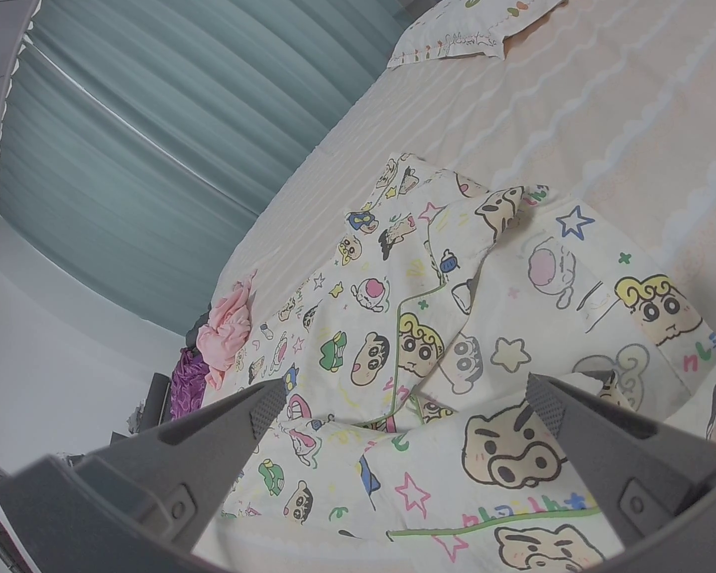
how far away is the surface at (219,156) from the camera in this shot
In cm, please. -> Its depth is about 140 cm.
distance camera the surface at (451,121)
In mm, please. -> Looks like 308 mm.
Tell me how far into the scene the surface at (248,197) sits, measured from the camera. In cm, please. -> The depth is 160 cm.
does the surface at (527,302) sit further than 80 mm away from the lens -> Yes
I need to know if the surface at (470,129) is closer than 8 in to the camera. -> No
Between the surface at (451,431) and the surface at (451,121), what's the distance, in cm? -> Close to 37 cm.
